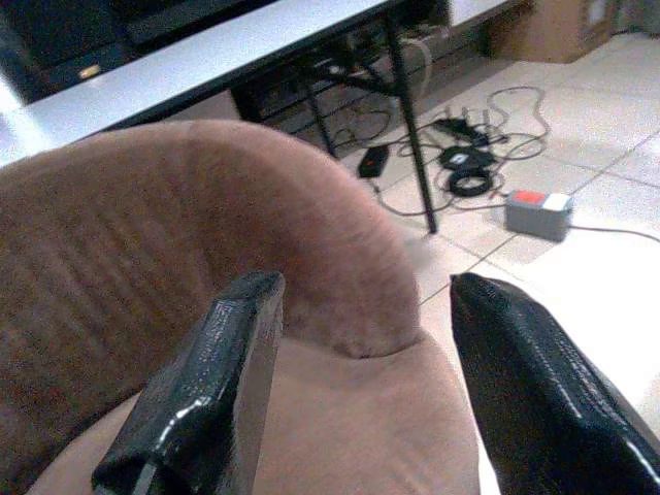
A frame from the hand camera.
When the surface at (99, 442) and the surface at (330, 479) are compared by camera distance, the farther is the surface at (99, 442).
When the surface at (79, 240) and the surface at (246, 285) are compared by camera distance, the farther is the surface at (79, 240).
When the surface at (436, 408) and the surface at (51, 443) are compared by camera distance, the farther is the surface at (51, 443).
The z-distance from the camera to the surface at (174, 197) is sixty-two centimetres.
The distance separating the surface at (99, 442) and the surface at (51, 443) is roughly eight centimetres.
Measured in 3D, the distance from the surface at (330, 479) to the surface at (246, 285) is forty-seven centimetres.
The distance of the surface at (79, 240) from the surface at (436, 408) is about fifty-five centimetres.
